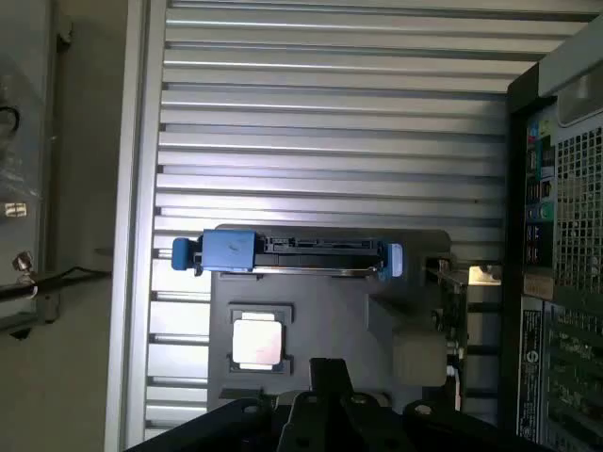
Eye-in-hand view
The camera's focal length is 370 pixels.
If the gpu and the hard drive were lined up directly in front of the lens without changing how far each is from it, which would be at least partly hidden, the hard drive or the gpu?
the gpu
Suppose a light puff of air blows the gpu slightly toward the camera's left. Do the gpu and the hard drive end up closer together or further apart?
closer together
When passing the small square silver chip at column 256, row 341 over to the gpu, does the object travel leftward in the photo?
no
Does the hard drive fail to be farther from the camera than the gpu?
yes
